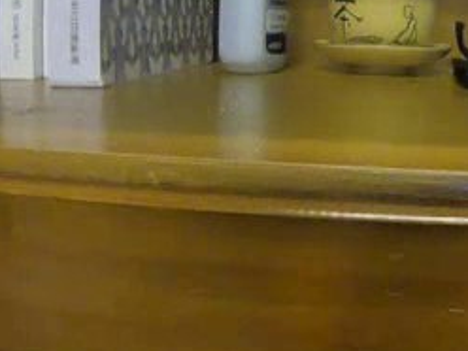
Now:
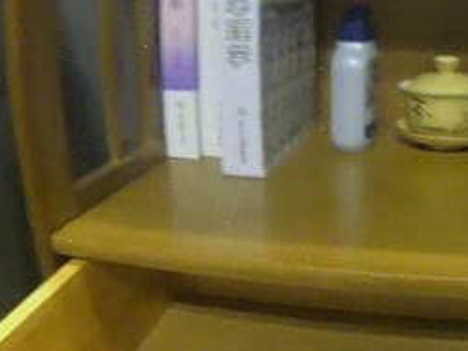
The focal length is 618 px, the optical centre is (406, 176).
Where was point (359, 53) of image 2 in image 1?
out of view
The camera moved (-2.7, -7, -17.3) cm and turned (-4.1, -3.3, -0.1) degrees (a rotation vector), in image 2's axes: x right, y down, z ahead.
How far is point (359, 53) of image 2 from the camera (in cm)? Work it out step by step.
Match in image 1: out of view, so can't triangulate
Depth ≈ 50.1 cm
